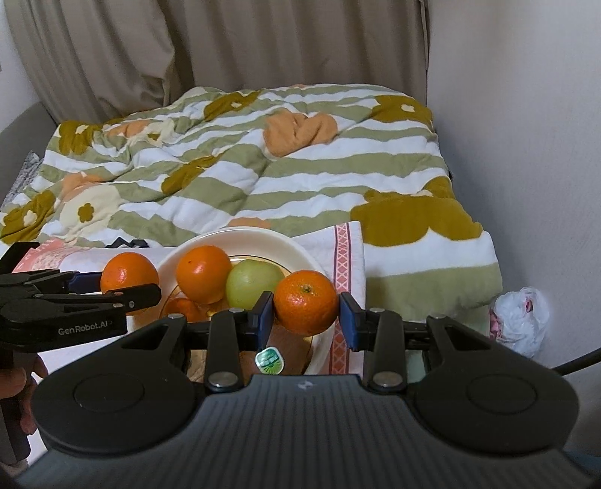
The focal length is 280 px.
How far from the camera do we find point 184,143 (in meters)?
0.882

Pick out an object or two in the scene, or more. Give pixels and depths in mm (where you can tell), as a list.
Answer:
- bowl [263, 241]: 290 mm
- sticker [269, 356]
- mandarin [306, 303]: 128 mm

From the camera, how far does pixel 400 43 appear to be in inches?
38.62

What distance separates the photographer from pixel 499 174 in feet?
1.983

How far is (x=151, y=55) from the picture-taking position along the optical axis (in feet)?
3.078

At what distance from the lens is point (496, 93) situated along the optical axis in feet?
1.758

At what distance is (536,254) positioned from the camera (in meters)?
0.469

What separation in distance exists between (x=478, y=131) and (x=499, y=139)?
0.113 meters

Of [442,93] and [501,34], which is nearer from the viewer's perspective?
[501,34]

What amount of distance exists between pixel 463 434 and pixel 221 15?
4.632 feet

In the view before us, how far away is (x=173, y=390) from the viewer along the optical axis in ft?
0.164

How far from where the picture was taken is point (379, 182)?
630mm

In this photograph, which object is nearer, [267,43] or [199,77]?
[267,43]

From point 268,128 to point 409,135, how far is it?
1.331ft

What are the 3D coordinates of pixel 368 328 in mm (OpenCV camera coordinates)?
(24, 35, 100)

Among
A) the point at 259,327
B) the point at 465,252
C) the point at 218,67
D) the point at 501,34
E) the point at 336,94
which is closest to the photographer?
the point at 259,327

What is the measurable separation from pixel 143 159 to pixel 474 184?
1096 millimetres

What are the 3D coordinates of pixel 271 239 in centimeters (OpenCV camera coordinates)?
(-3.4, 0.5, 28.6)
